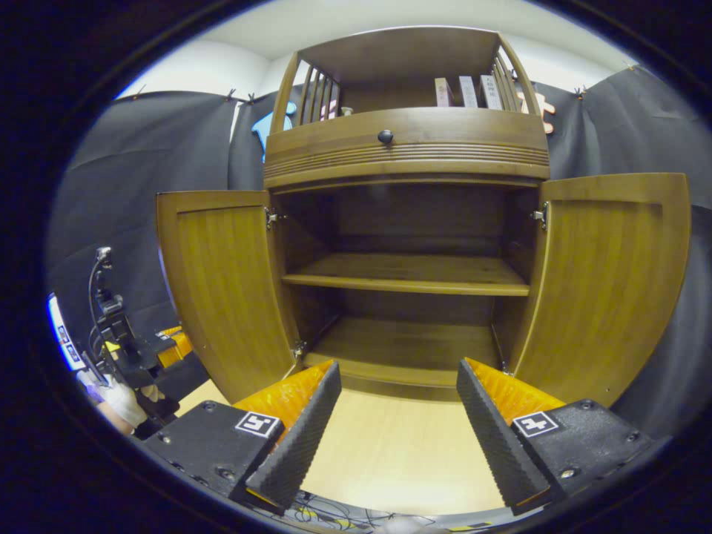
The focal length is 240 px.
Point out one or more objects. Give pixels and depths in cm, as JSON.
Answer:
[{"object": "brown shoe cabinet", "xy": [407, 148], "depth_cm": 36.5}]

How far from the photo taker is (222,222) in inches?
15.50

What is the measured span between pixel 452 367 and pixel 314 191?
618 millimetres

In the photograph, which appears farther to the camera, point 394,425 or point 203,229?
point 394,425

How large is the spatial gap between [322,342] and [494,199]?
2.534 feet

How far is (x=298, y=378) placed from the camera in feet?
0.408

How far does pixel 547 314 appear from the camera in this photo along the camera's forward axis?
29.0cm

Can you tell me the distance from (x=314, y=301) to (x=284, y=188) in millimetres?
411

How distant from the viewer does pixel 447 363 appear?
574 mm

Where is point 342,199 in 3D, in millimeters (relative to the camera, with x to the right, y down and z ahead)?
(-54, -268, 801)

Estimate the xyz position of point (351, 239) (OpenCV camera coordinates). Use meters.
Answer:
(-0.018, -0.111, 0.833)

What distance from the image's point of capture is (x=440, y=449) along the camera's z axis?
350 mm

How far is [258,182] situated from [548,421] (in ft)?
4.183

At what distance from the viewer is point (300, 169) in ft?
1.455

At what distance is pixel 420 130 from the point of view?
34.9 cm

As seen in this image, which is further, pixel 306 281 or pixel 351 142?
pixel 306 281

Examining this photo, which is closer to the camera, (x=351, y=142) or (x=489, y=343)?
(x=351, y=142)

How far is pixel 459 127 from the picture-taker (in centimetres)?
32.1
